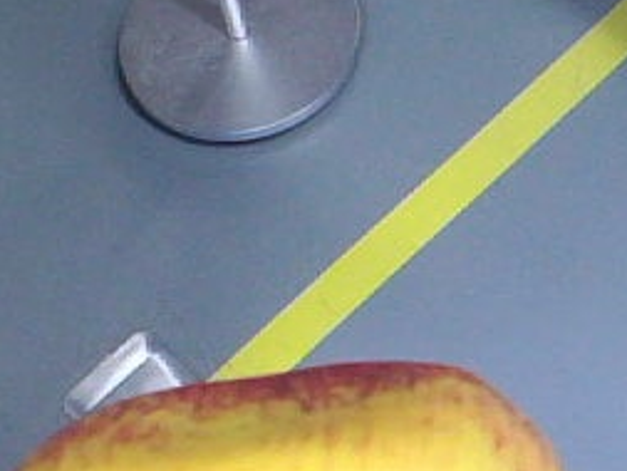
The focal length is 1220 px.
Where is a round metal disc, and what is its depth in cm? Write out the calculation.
Location: (219, 90)
Opposite edges: (120, 40), (358, 40)
Apparent span = 358 - 120 = 238 px
Physical span ~ 27.8 cm
Distance = focal length * physical span / apparent span = 1220 * 27.8 / 238 = 142.5 cm
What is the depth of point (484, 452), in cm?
10.1
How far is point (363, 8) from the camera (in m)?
1.43
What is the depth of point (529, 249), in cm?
126.1
